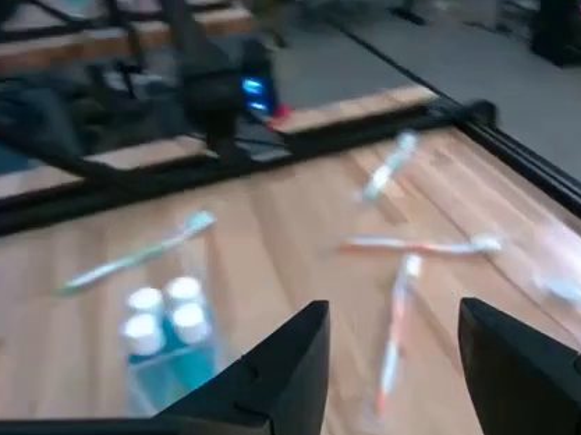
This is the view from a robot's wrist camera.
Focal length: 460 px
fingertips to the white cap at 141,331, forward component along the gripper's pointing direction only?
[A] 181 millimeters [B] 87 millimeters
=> A
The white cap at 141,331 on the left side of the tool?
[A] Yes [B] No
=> A
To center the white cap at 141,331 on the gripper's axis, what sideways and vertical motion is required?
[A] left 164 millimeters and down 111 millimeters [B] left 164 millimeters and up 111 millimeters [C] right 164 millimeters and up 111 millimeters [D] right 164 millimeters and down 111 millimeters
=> A
